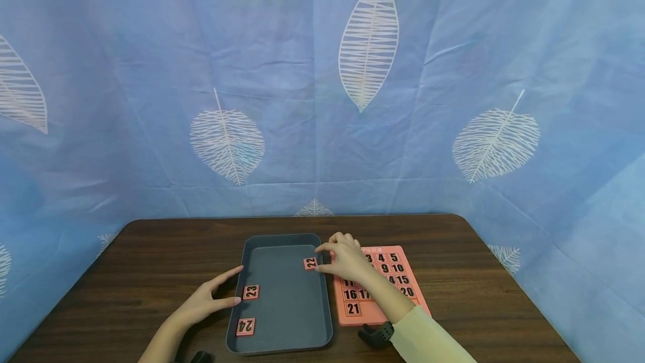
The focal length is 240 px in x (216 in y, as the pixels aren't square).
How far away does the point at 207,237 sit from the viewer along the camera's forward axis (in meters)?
0.652

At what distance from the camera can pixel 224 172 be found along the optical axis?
0.608 m

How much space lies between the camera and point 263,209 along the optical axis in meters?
0.723

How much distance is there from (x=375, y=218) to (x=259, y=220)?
35.5 centimetres

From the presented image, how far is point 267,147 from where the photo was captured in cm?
57.9

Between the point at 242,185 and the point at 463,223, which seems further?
the point at 463,223

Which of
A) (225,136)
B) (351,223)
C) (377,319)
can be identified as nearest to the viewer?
(377,319)

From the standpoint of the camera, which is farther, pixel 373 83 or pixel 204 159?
pixel 204 159

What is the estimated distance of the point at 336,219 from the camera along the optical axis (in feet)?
2.369

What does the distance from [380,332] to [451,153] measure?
1.570 feet

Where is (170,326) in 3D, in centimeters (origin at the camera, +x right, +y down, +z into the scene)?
(-24.1, 26.6, 40.0)

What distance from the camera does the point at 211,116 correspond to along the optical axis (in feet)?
1.678

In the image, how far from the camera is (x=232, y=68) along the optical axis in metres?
0.450

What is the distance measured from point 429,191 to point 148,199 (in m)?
0.782

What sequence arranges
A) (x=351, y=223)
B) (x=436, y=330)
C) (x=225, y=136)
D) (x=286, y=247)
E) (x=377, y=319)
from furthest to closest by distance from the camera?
1. (x=351, y=223)
2. (x=286, y=247)
3. (x=225, y=136)
4. (x=377, y=319)
5. (x=436, y=330)

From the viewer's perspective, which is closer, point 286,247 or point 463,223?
point 286,247

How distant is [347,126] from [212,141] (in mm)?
309

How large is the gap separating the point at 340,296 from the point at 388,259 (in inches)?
6.28

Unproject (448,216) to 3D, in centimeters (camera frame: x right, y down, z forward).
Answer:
(41.9, 12.0, 75.2)

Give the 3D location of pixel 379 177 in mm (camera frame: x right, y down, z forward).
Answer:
(175, -14, 653)

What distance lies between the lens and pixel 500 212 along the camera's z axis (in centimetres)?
61.3

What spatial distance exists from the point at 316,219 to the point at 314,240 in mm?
128

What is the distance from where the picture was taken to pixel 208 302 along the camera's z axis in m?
0.441
